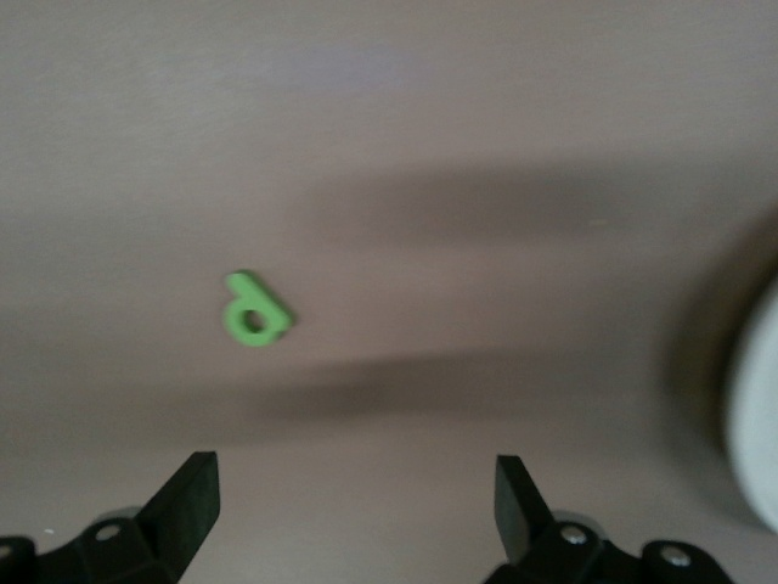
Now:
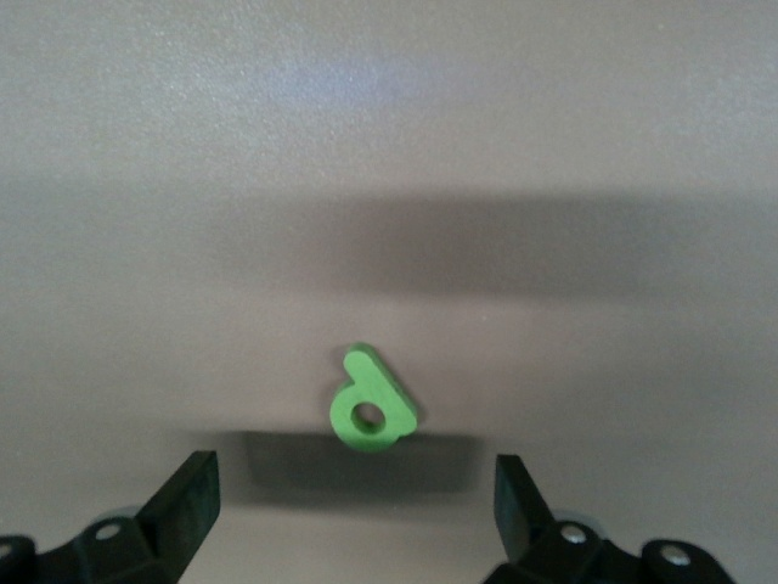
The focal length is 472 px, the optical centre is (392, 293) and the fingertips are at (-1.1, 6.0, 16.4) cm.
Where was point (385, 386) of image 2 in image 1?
[259, 296]
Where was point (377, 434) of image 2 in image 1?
[264, 333]
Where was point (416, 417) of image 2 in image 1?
[289, 319]
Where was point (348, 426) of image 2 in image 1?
[240, 328]
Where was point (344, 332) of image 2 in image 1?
[230, 262]
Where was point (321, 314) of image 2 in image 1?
[211, 251]
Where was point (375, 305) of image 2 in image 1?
[256, 241]
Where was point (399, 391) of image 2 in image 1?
[273, 300]
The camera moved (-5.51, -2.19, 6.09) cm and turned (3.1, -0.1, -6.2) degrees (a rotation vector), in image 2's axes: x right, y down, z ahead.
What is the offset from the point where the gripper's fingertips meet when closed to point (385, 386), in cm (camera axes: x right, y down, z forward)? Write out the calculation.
Same point in image 1: (259, 296)
Lens distortion: small
With the camera's turn undone = (259, 296) rotated by (-3.1, 0.1, 6.2) degrees = (259, 307)
Shift in x = 259 − 385 = -126 px
Pixels from centre = 259 − 392 = -133 px
Depth = (focal length × move right − pixels from centre × move ahead) ÷ shift = (472 × (-5.51) − (-133) × 6.09) ÷ (-126) = (-2600.72 − (-809.97)) ÷ (-126) = -1790.75 ÷ (-126) = 14.2 cm
Right of the camera = (x − centre x) × depth ÷ focal length = (385 − 392) × 14.2 ÷ 472 = -0.2 cm
Down from the camera = (y − centre y) × depth ÷ focal length = (386 − 293) × 14.2 ÷ 472 = 2.8 cm
Offset = (right, down, depth) − fingertips = (-0.2, 2.8, 14.2) − (-1.1, 6.0, 16.4) = (0.9, -3.2, -2.2) cm
Between the fingers? no
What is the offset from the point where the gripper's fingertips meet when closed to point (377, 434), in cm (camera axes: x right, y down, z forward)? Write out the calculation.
Same point in image 1: (264, 333)
Lens distortion: small
With the camera's turn undone = (264, 333) rotated by (-3.1, 0.1, 6.2) degrees = (259, 345)
Shift in x = 259 − 377 = -118 px
Pixels from centre = 259 − 392 = -133 px
Depth = (focal length × move right − pixels from centre × move ahead) ÷ shift = (472 × (-5.51) − (-133) × 6.09) ÷ (-118) = (-2600.72 − (-809.97)) ÷ (-118) = -1790.75 ÷ (-118) = 15.2 cm
Right of the camera = (x − centre x) × depth ÷ focal length = (377 − 392) × 15.2 ÷ 472 = -0.5 cm
Down from the camera = (y − centre y) × depth ÷ focal length = (434 − 293) × 15.2 ÷ 472 = 4.5 cm
Offset = (right, down, depth) − fingertips = (-0.5, 4.5, 15.2) − (-1.1, 6.0, 16.4) = (0.6, -1.5, -1.2) cm
Between the fingers? maybe
